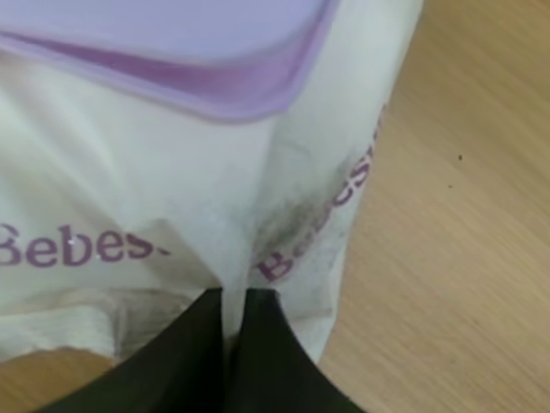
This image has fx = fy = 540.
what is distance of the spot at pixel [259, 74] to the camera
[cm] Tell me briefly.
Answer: The spot at pixel [259, 74] appears at a camera distance of 18.3 centimeters.
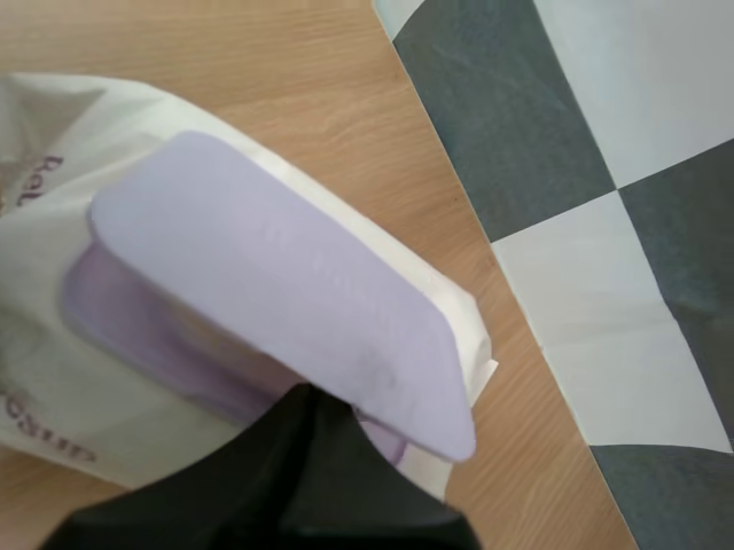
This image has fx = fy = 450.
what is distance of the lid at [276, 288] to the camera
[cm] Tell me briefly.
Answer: The lid at [276, 288] appears at a camera distance of 10.9 centimeters.
